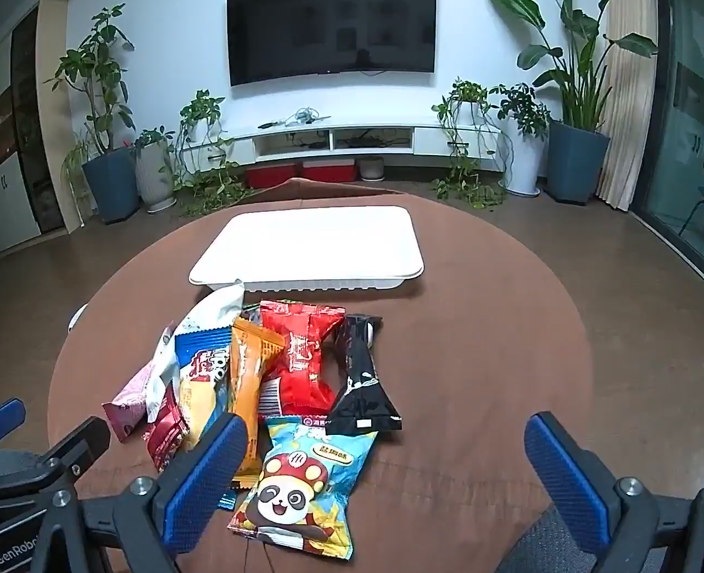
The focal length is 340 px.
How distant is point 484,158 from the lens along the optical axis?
1817 mm

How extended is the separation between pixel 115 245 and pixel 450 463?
89.45 inches

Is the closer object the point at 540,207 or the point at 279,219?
the point at 279,219

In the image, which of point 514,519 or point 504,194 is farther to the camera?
point 504,194

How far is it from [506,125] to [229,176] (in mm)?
1751

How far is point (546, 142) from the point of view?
1859mm

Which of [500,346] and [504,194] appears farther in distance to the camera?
[504,194]

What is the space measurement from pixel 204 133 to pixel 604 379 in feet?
8.011

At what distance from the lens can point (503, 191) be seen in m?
1.972

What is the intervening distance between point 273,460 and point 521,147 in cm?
213.7

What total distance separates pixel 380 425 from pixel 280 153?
2077mm

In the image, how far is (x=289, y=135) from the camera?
6.663 feet

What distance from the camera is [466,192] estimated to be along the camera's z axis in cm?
185.1

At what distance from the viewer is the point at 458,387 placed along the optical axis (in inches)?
10.32

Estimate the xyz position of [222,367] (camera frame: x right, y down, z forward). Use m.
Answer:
(-0.096, 0.057, 0.230)

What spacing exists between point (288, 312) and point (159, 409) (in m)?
0.138

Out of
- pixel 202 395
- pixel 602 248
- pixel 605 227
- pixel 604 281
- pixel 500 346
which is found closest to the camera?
pixel 202 395

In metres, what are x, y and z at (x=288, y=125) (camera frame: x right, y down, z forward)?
(-0.419, -1.017, 1.937)

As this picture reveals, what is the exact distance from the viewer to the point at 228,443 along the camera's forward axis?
0.092m

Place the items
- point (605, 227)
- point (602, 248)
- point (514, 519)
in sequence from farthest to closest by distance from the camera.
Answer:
1. point (605, 227)
2. point (602, 248)
3. point (514, 519)

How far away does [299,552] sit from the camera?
0.161 metres

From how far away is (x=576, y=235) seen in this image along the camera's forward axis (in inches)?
62.18

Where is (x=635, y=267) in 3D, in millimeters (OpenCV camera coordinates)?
(1474, -140, 1312)
